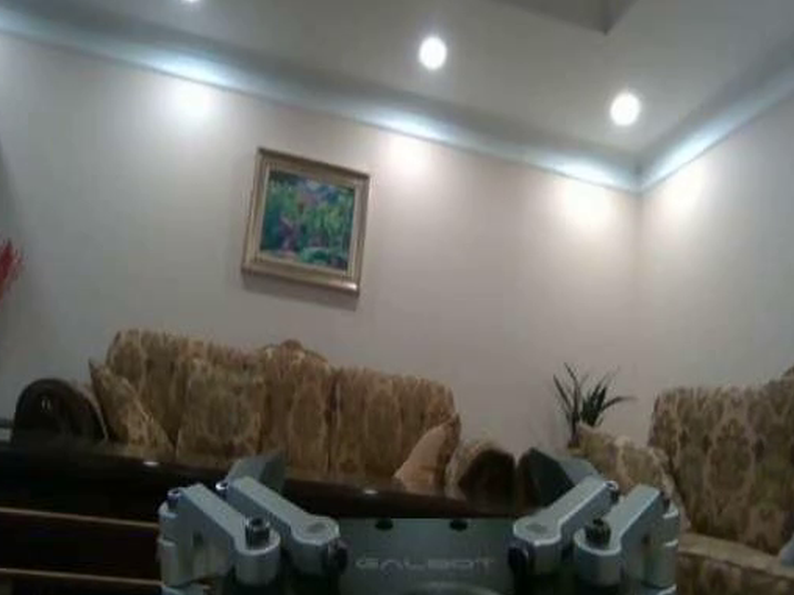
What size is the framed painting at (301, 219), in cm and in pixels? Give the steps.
True span ≈ 76.7 cm
Endpoints: (249, 209), (364, 232)
Span in pixels = √((364 - 249)² + (232 - 209)²) = 117 px
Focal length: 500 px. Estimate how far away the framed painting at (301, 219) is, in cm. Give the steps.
Distance = focal length × true span / span in pixels = 500 × 76.7 / 117 = 327.8 cm
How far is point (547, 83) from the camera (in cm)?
336.6
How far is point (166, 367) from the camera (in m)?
2.748
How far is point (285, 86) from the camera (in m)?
3.478
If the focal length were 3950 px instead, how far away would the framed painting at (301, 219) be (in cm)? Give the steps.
Distance = focal length × true span / span in pixels = 3950 × 76.7 / 117 = 2589.4 cm
